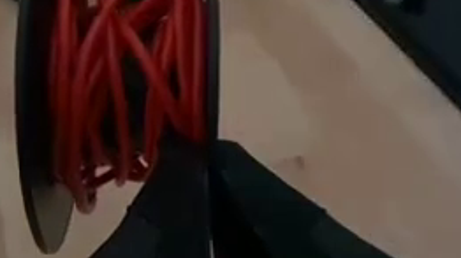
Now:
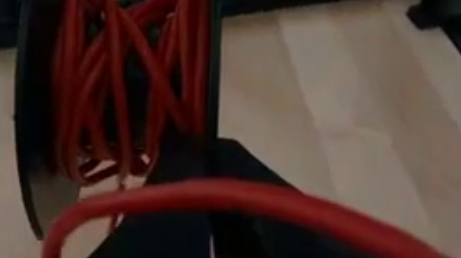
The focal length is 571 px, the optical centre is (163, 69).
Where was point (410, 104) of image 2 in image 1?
[270, 5]
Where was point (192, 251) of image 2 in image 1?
on the gripper
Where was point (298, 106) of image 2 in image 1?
hidden
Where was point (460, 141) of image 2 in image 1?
[320, 33]
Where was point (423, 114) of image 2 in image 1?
[283, 14]
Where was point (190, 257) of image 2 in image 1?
on the gripper
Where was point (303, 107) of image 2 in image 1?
hidden
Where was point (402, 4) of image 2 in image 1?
out of view
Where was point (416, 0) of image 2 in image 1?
out of view
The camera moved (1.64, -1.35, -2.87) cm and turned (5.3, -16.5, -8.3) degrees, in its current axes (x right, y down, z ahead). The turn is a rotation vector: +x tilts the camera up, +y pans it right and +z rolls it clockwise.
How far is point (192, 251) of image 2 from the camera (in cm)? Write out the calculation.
Match in image 1: it moves with the camera, so can't triangulate
Estimated depth ≈ 6.5 cm
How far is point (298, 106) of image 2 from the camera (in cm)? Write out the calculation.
Match in image 1: hidden, so can't triangulate
Estimated depth ≈ 39.6 cm
